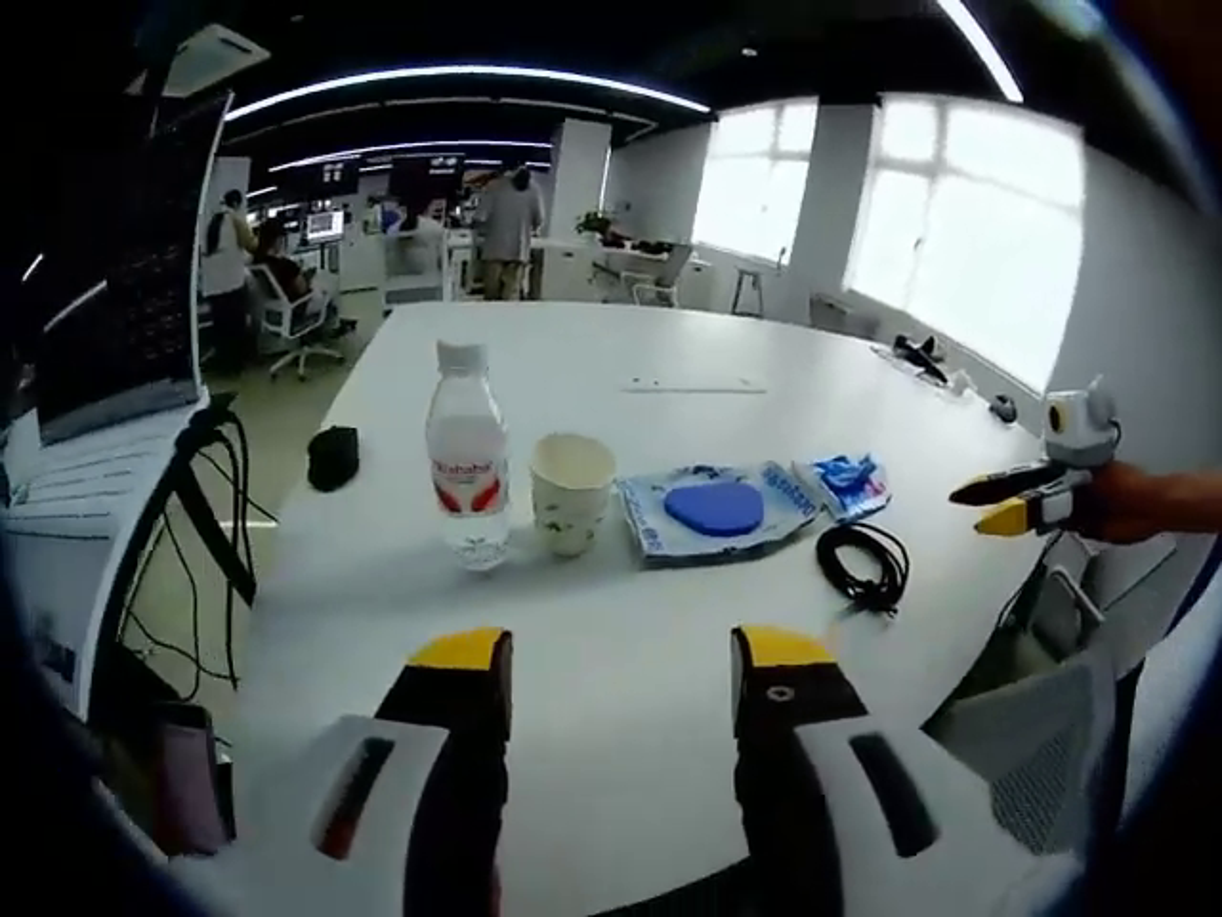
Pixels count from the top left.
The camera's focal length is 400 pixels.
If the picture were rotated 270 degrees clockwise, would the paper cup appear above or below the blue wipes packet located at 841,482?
Below
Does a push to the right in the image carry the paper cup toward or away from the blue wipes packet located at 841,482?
Toward
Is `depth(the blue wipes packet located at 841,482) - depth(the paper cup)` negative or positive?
Positive
